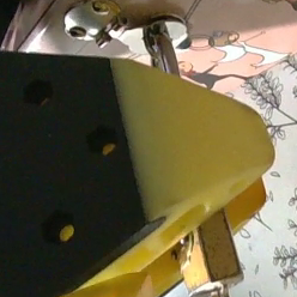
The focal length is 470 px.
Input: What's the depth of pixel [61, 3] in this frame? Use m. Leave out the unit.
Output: 0.125
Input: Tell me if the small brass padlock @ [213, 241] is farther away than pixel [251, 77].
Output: no
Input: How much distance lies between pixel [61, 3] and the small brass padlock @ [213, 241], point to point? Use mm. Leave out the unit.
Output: 72
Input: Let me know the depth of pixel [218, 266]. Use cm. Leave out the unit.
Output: 10.3
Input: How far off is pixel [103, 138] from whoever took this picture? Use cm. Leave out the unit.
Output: 9.4
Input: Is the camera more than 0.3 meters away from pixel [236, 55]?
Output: no
